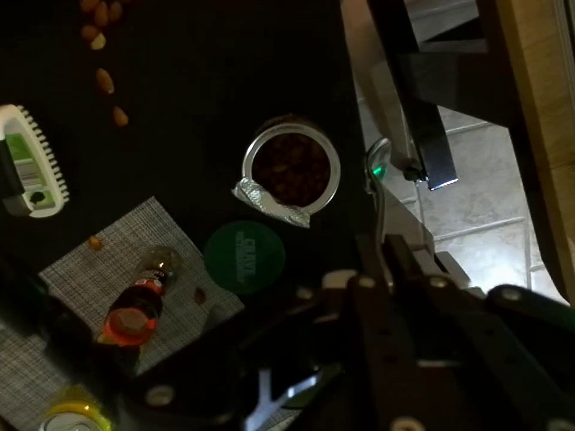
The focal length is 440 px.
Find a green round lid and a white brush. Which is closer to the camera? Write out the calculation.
Green round lid: pixel (244, 258), depth ~ 47.0 cm
White brush: pixel (50, 173), depth ~ 41.7 cm
Depths: 41.7 < 47.0
Closer to the camera: white brush
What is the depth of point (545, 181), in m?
0.486
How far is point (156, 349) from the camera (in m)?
0.513
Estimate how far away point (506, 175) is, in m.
1.242
